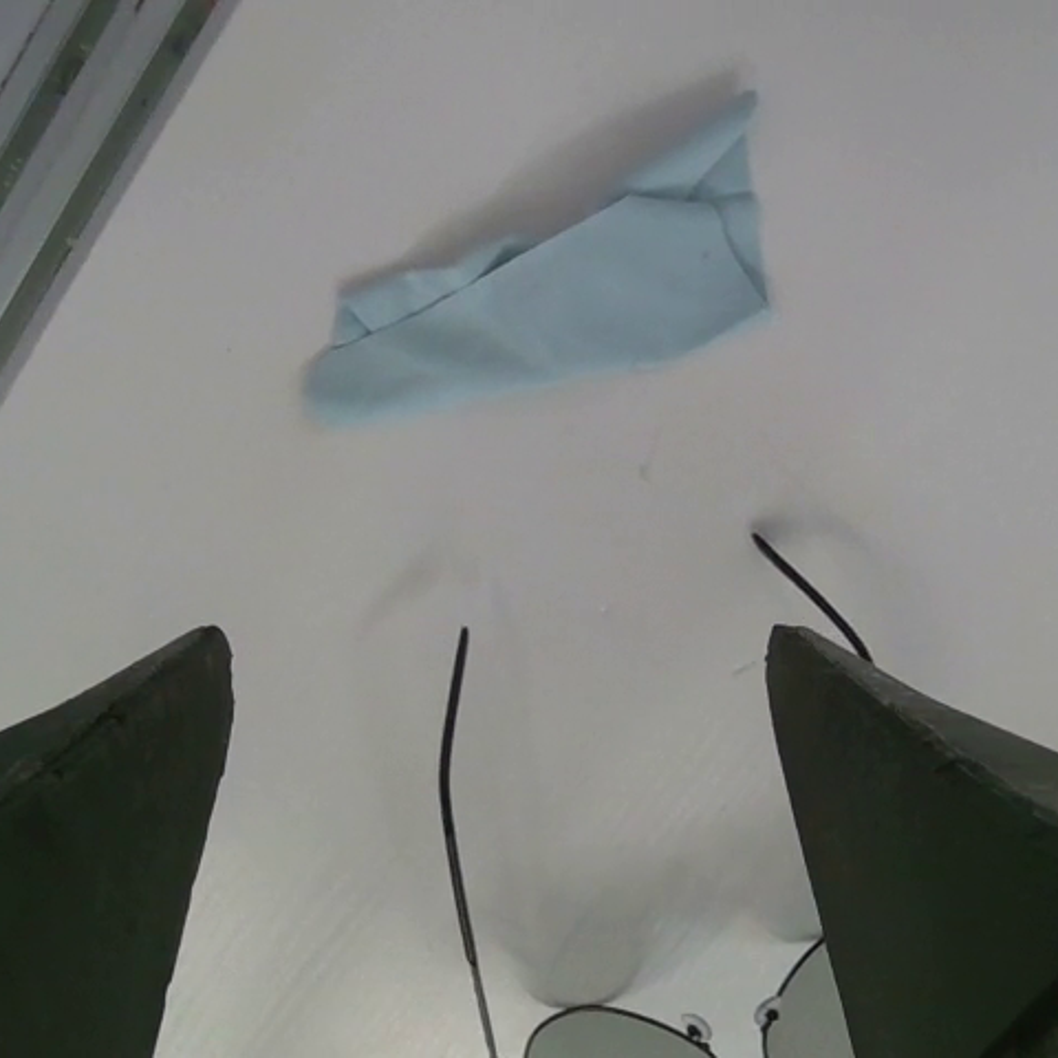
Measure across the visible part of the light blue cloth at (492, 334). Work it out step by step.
True size: about 14.6 cm
Edge pixels: (321, 420), (755, 204)
Size in the image = sqrt((755 - 321)^2 + (420 - 204)^2) = 485 px
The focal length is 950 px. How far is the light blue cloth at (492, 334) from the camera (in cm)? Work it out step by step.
Depth = focal length * true size / size in the image = 950 * 14.6 / 485 = 28.6 cm
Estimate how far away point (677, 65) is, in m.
0.28
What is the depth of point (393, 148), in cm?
28.0
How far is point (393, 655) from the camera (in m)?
0.30
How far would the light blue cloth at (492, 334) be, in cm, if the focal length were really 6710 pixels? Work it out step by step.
Depth = focal length * true size / size in the image = 6710 * 14.6 / 485 = 202.0 cm
